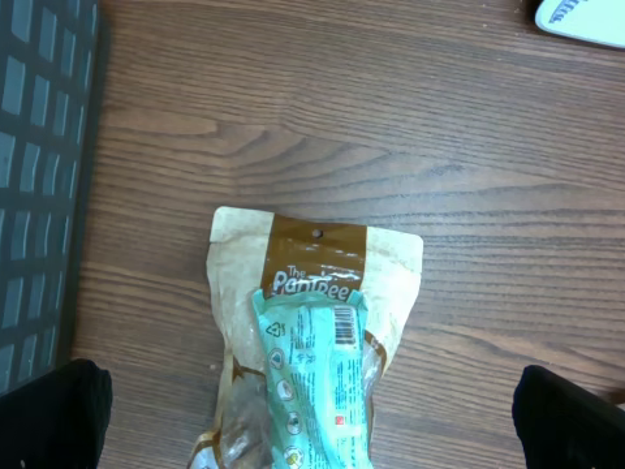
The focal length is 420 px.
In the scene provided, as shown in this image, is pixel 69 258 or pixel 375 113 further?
pixel 375 113

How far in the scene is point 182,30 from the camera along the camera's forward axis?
320 millimetres

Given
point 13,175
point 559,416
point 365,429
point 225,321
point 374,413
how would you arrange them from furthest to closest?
point 374,413, point 225,321, point 365,429, point 13,175, point 559,416

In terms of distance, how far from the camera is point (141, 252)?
0.317 meters

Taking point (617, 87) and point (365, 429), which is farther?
point (617, 87)

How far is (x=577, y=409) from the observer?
75 millimetres

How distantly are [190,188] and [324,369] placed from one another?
0.164m

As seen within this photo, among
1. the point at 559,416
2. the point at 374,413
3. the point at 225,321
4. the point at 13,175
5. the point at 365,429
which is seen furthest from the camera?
the point at 374,413

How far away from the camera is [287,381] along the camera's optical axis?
0.252m

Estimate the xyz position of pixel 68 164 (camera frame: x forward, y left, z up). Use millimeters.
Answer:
(261, 153, 44)

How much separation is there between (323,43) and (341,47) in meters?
0.014

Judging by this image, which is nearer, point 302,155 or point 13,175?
point 13,175

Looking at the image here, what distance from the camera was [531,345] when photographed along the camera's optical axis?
0.314 meters

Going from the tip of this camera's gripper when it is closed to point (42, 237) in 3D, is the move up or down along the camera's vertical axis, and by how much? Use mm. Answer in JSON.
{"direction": "up", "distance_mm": 32}

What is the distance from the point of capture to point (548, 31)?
30.8 cm

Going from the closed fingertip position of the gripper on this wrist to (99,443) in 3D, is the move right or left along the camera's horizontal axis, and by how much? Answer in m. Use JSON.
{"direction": "left", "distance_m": 0.047}

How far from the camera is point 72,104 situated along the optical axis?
258 millimetres

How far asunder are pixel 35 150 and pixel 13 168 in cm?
2.1

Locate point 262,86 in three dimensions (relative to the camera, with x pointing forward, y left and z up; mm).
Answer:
(319, 38, 112)

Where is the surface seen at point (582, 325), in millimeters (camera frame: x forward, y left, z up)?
(314, -200, -67)

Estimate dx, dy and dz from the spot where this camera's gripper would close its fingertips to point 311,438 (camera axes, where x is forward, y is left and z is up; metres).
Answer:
(0.153, -0.002, -0.086)

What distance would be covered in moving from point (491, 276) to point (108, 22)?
0.348 m

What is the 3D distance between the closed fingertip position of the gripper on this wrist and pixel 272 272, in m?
0.195

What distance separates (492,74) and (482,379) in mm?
228

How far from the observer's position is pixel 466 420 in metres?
0.313

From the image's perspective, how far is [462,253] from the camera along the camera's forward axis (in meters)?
0.315

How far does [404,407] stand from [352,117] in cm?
21.9
